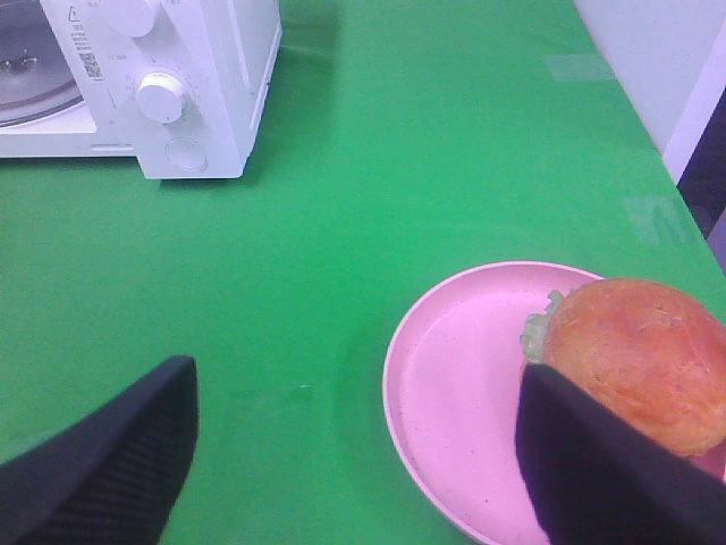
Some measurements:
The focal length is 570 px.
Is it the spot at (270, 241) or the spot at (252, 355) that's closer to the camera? The spot at (252, 355)
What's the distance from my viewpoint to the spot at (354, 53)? Approx. 64.5cm
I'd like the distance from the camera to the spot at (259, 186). Approx. 48.8cm
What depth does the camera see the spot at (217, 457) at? Approx. 32.8cm
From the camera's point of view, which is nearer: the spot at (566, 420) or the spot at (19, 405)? The spot at (566, 420)
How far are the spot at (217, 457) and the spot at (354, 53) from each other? Approx. 47.3cm
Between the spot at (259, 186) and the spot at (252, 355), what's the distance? Approx. 17.1cm
